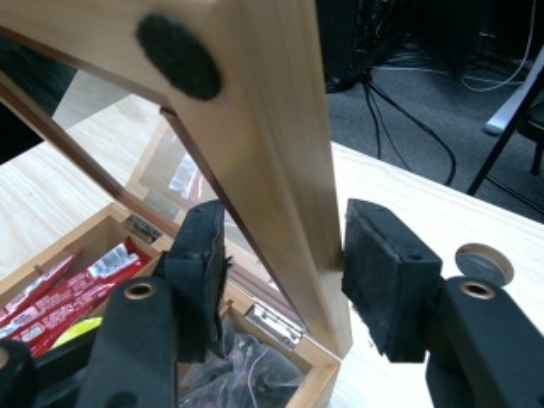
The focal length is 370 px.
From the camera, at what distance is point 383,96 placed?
1730 mm

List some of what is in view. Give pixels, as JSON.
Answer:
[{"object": "small round disc", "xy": [179, 55]}]

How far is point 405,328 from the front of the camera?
7.7 cm

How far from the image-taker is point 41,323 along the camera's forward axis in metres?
0.240

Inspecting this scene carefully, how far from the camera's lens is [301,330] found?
0.237m

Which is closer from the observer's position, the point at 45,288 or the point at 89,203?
the point at 45,288

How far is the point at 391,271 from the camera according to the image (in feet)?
0.247

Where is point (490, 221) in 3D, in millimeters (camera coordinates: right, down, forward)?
(227, 19, 395)

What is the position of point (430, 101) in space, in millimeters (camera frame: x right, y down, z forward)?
(719, -467, 1708)

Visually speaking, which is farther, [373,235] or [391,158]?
[391,158]

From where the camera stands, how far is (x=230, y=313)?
9.86 inches

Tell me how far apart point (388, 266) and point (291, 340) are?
6.82 inches

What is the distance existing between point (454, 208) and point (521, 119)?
699mm

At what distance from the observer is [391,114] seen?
64.50 inches

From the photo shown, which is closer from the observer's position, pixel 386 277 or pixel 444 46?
pixel 386 277

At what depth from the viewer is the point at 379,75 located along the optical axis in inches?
74.21

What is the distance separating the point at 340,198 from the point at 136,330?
1.247 feet

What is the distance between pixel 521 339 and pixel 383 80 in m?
1.965
